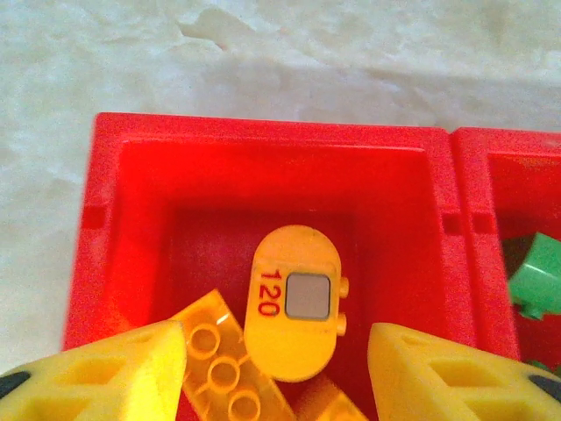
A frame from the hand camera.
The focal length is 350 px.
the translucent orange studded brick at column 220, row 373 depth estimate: 145 millimeters
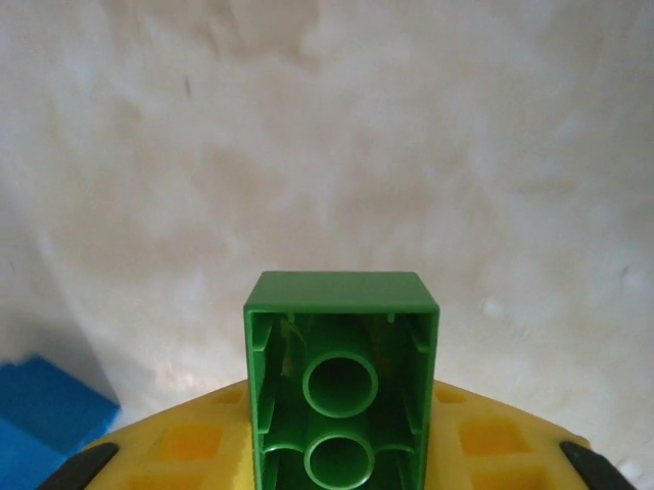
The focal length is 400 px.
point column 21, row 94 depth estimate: 141 millimeters
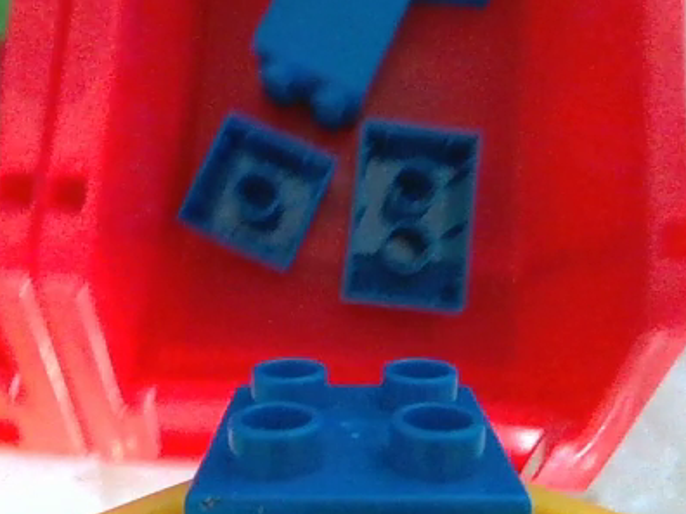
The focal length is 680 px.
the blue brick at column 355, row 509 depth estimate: 54 millimeters
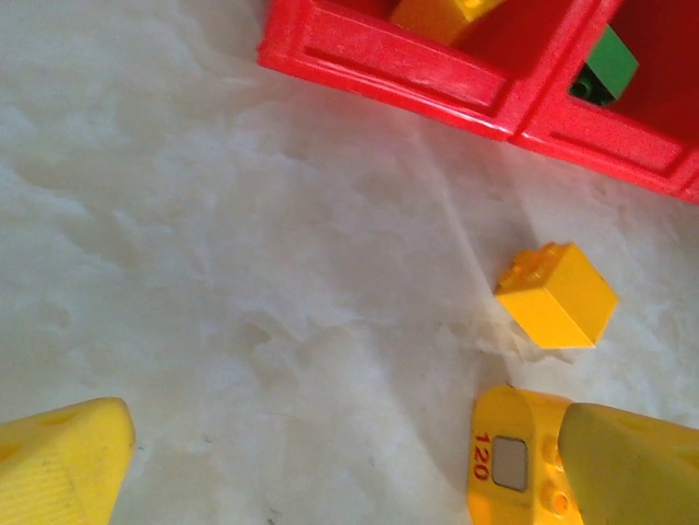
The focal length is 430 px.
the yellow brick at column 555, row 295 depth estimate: 189 millimeters
